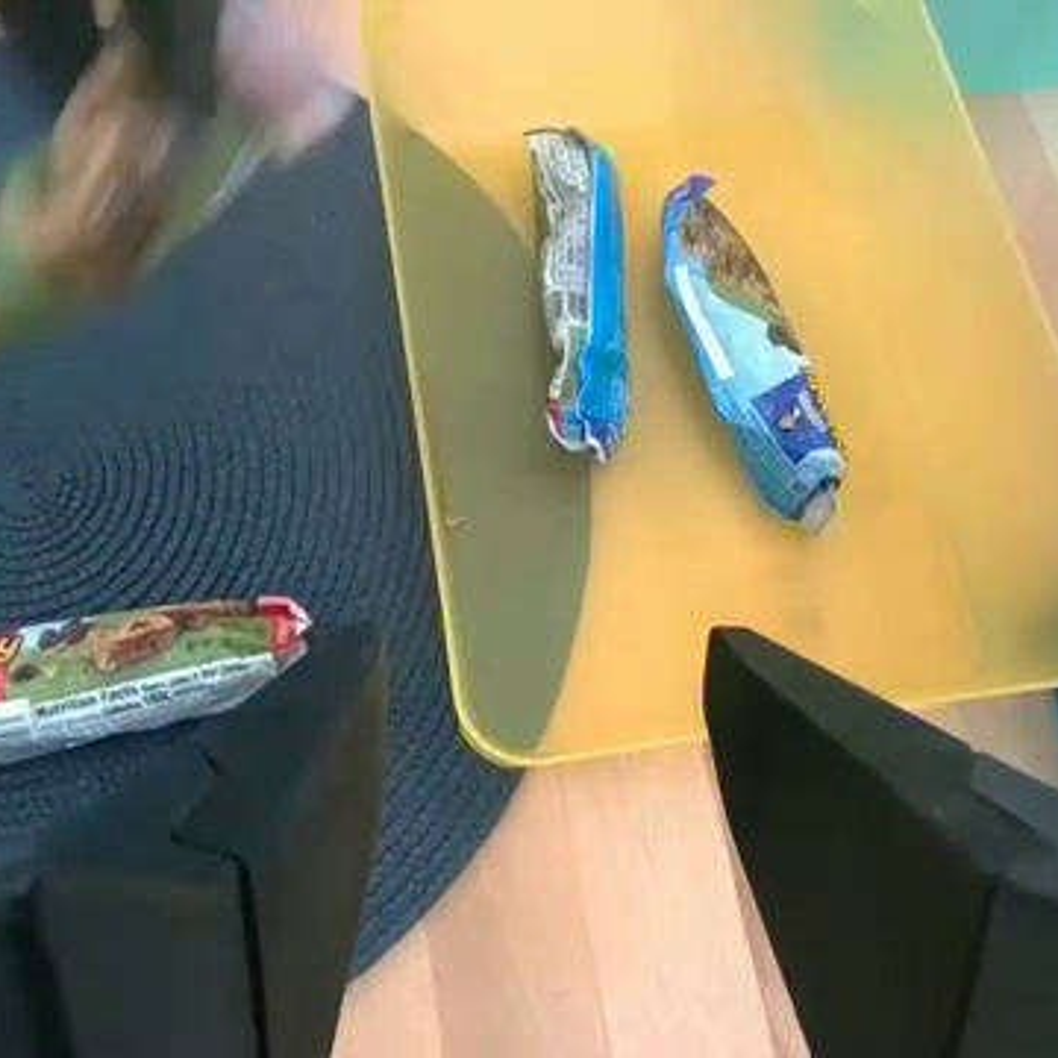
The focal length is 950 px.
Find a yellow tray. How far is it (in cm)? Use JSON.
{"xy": [965, 592], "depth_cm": 30.8}
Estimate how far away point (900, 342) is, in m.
0.336
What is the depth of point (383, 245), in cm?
35.1
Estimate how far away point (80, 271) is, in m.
0.139
